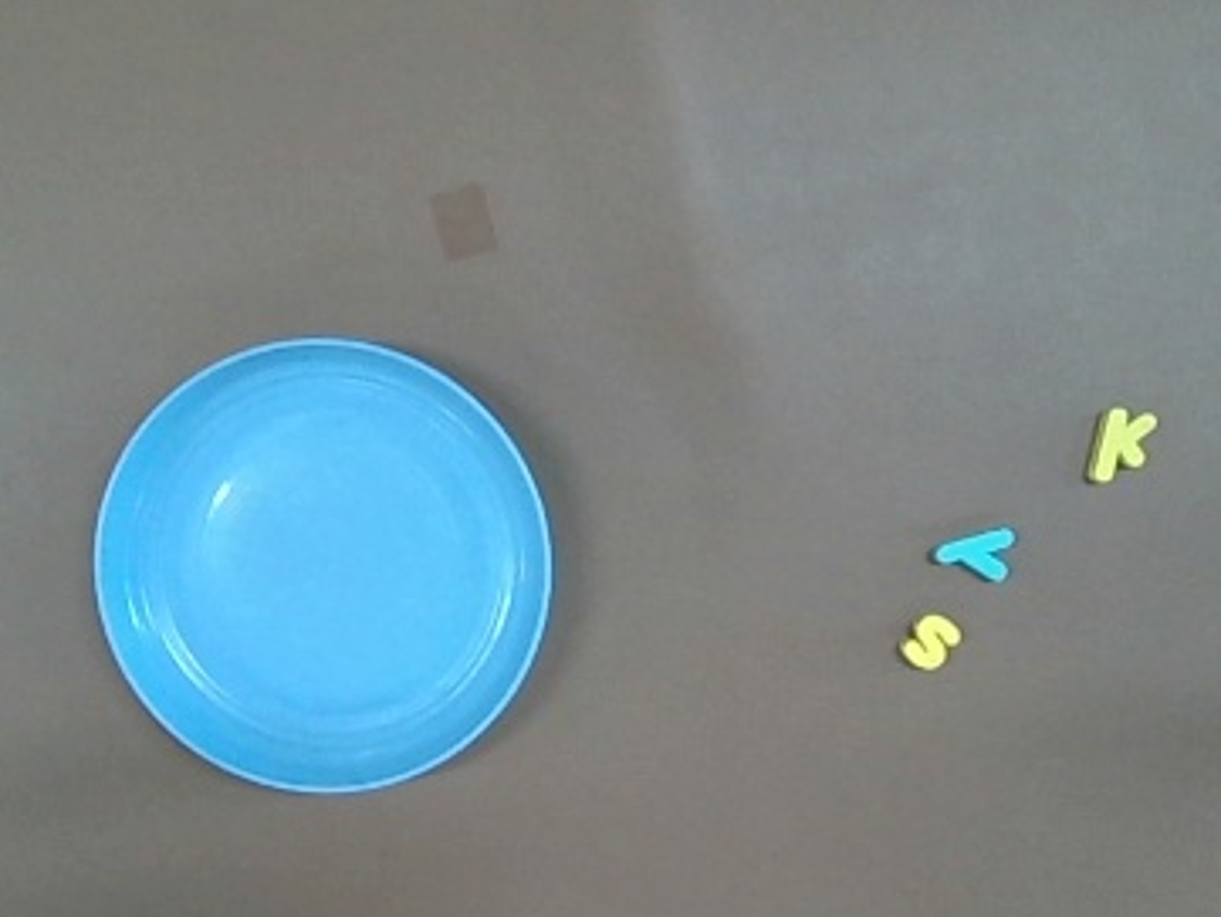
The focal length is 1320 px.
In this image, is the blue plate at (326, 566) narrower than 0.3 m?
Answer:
yes
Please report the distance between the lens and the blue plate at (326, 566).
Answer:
It's 0.587 m away.
